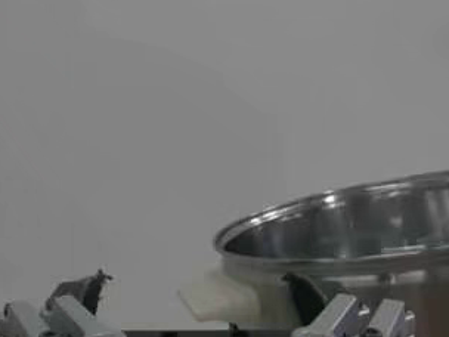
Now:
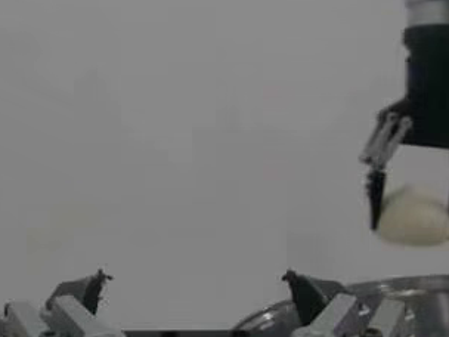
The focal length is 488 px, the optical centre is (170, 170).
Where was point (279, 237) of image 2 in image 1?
[262, 157]
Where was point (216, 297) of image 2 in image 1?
[200, 220]
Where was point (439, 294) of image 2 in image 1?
[425, 193]
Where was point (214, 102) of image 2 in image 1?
[192, 21]
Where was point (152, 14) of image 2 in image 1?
out of view
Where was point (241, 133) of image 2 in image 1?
[220, 53]
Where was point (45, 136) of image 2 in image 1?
[17, 62]
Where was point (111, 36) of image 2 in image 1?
out of view
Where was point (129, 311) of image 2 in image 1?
[113, 237]
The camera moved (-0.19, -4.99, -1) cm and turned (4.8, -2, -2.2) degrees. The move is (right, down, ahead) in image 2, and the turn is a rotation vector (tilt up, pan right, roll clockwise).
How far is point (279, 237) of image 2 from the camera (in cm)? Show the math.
Same point in image 1: (262, 157)
Lens distortion: small
With the camera's turn undone = (262, 157) rotated by (-4.8, 2, 2.2) degrees = (280, 202)
Shift in y = 202 - 237 = -35 px
Pixels from centre = 202 - 170 = 32 px
Depth = (focal length * move down - pixels from centre * move ahead) / shift = (488 * (-4.99) - 32 * (-1)) / (-35) = (-2435.12 - (-32)) / (-35) = -2403.12 / (-35) = 68.7 cm
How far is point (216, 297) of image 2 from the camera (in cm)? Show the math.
Same point in image 1: (200, 220)
Lens distortion: small
With the camera's turn undone = (200, 220) rotated by (-4.8, 2, 2.2) degrees = (215, 263)
Shift in y = 263 - 297 = -34 px
Pixels from centre = 263 - 170 = 93 px
Depth = (focal length * move down - pixels from centre * move ahead) / shift = (488 * (-4.99) - 93 * (-1)) / (-34) = (-2435.12 - (-93)) / (-34) = -2342.12 / (-34) = 68.9 cm
